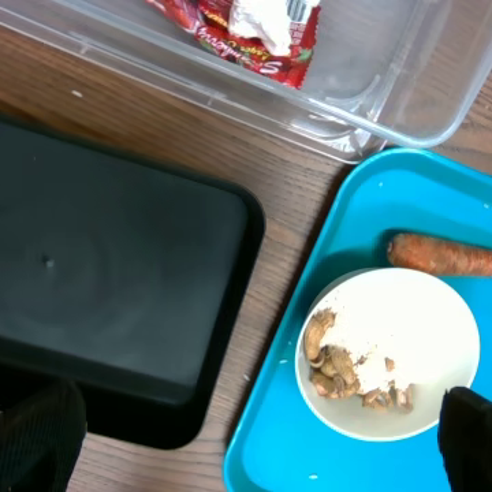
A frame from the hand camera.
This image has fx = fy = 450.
Q: Up or down: which image direction moves the gripper away from the red wrapper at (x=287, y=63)?
A: Down.
Q: In the frame, are the gripper jaws left or right of the white bowl at (x=388, y=294)?
A: Left.
Q: If the goal is to move the gripper toward the red wrapper, is the correct sideways direction left or right?
A: Right.
Q: Moving the gripper 0.1 m ahead, are its fingertips carried past the red wrapper? Yes or no?
A: No.
Q: Toward the red wrapper, does the white bowl at (x=388, y=294) need to move up or down in the image?
A: Up.
